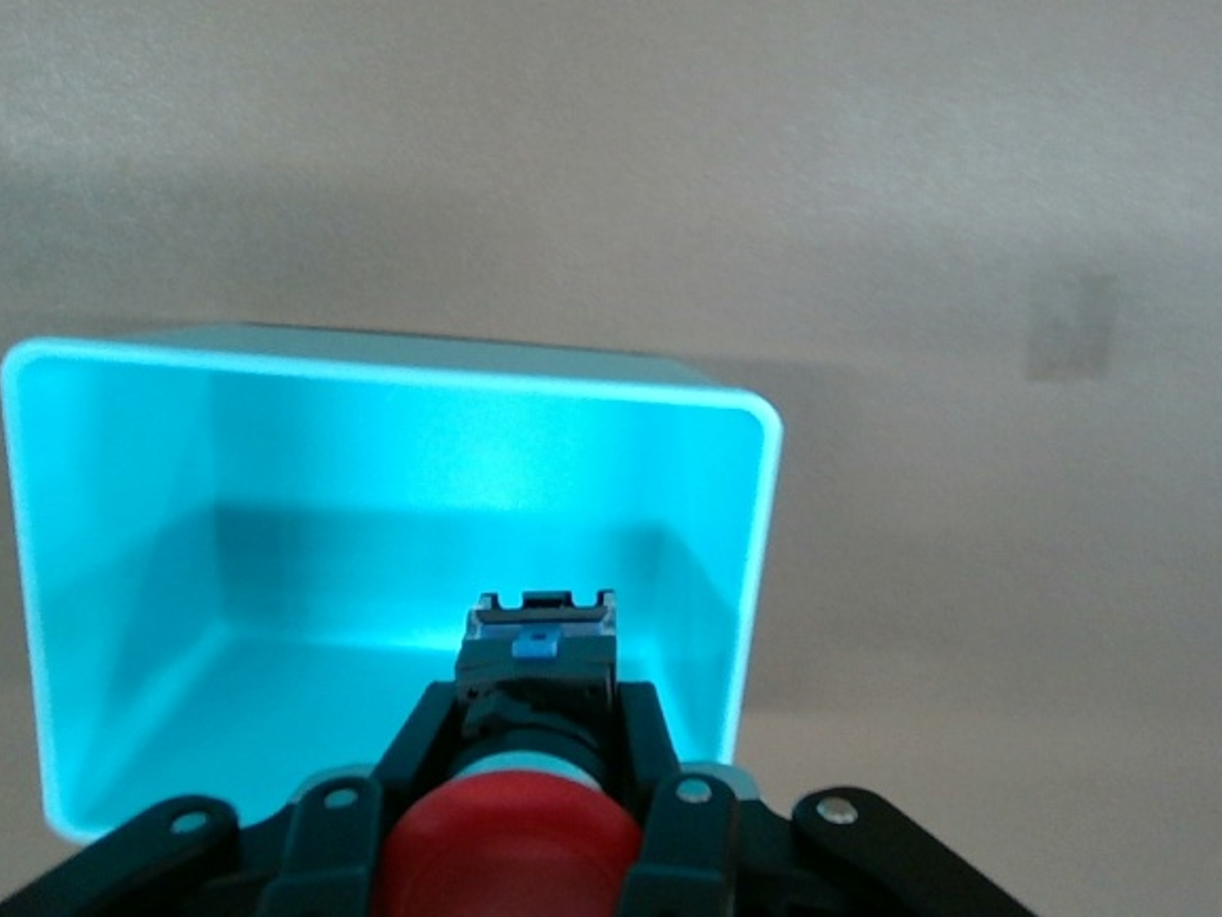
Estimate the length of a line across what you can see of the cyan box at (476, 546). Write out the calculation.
Actual size ≈ 14.7 cm
Edges: (24, 593), (768, 517)
Apparent size = √((768 - 24)² + (593 - 517)²) = 748 px
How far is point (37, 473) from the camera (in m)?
0.16
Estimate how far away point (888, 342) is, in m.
0.23
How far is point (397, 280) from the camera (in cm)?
21.8
